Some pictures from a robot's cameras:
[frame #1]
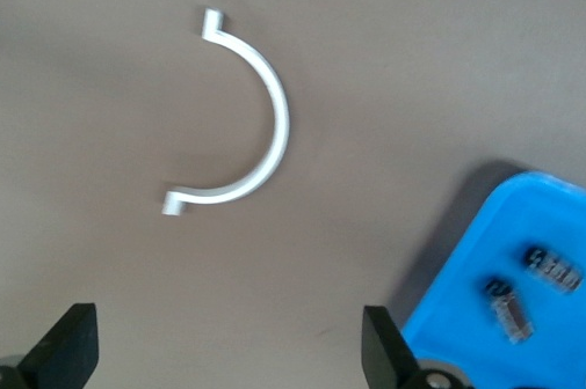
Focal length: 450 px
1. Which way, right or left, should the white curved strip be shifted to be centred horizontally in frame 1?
right
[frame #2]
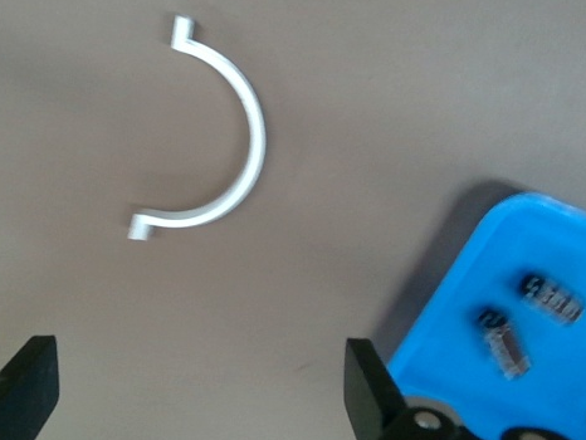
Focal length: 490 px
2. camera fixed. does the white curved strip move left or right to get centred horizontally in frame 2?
right
